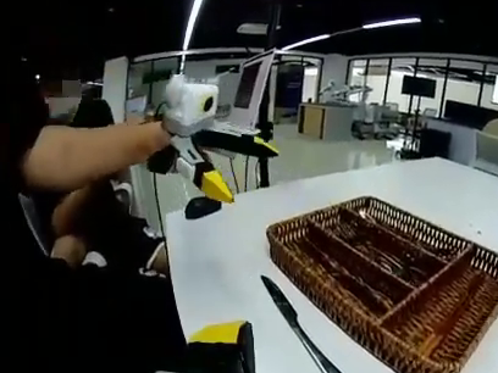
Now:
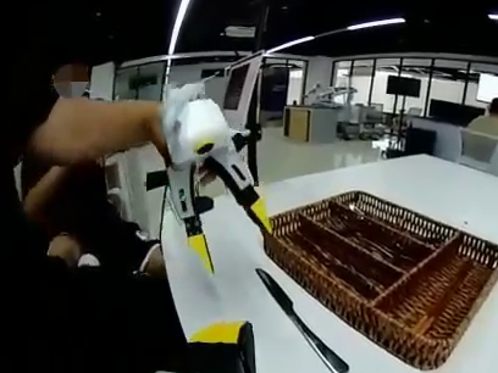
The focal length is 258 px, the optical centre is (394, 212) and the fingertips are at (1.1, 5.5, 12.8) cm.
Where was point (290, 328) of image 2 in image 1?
[293, 339]
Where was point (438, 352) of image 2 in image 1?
out of view
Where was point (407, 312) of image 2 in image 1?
[414, 329]
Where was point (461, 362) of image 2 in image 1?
out of view
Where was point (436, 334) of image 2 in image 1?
[443, 354]
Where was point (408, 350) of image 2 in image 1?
[413, 370]
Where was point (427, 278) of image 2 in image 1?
[437, 293]
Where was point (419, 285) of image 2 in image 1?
[428, 300]
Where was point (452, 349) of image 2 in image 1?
[458, 371]
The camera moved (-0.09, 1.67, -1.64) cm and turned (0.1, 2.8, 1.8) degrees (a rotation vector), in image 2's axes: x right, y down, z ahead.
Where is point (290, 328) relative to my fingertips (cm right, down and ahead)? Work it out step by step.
In image 1: (293, 339)
Lens distortion: too large to triangulate
Depth by eye ≈ 27.4 cm
Right of the camera ≈ -12.9 cm
Down from the camera ≈ 14.3 cm
Offset = (right, down, depth) - fingertips = (-12.9, 14.3, 27.4) - (1.1, 5.5, 12.8) = (-14.0, 8.8, 14.6) cm
Between the fingers? no
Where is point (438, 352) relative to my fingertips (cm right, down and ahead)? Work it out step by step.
In image 1: out of view, so can't triangulate
Depth by eye ≈ 23.4 cm
Right of the camera ≈ 4.5 cm
Down from the camera ≈ 14.5 cm
Offset = (right, down, depth) - fingertips = (4.5, 14.5, 23.4) - (1.1, 5.5, 12.8) = (3.4, 9.0, 10.6) cm
Between the fingers? no
